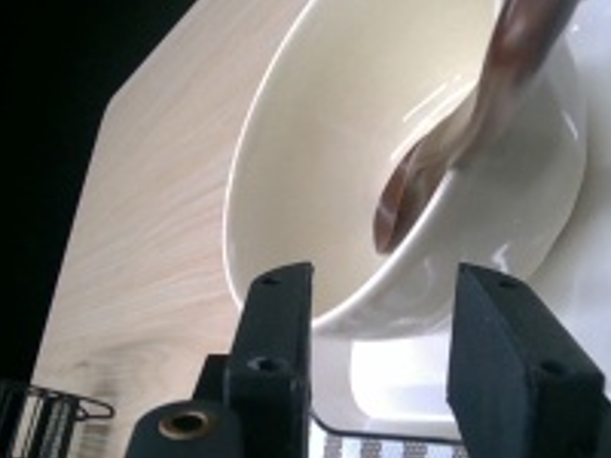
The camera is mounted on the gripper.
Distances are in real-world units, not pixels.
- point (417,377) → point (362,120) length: 92 millimetres.
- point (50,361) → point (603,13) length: 620 millimetres.
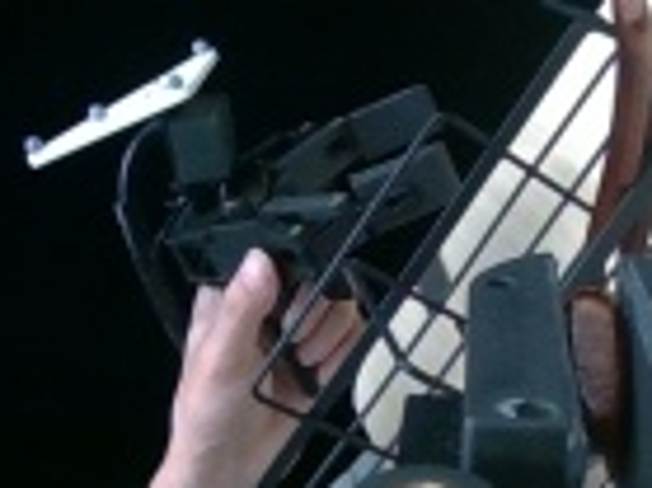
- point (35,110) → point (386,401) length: 658 millimetres.
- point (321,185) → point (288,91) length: 662 millimetres.
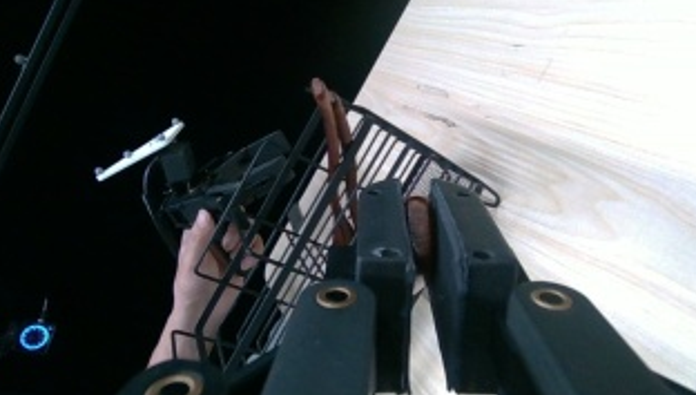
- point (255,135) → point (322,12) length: 319 millimetres.
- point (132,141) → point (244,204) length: 744 millimetres.
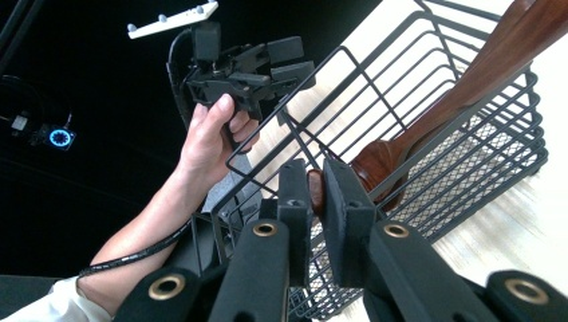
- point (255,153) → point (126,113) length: 768 millimetres.
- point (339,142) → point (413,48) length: 137 millimetres.
